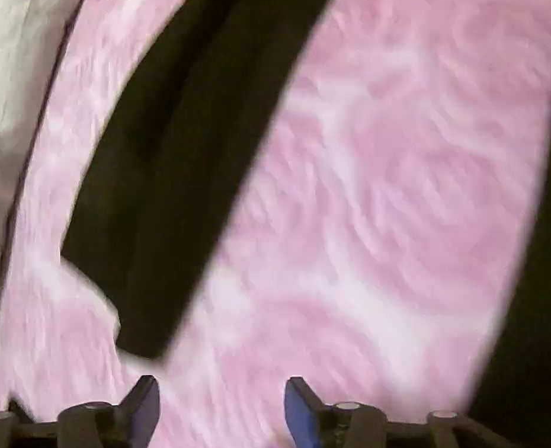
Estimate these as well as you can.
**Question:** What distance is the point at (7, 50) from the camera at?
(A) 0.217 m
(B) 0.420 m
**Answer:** B

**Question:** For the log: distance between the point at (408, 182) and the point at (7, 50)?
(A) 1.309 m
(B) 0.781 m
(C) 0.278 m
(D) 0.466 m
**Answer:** D

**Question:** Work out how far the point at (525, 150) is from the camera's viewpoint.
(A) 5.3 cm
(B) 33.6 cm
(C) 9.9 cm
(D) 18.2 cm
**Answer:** D

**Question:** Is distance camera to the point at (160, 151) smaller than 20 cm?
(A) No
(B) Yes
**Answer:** A

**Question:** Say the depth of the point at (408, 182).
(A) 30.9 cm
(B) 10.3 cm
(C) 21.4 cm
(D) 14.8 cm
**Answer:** C

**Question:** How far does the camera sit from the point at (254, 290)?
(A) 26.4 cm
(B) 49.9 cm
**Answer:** A

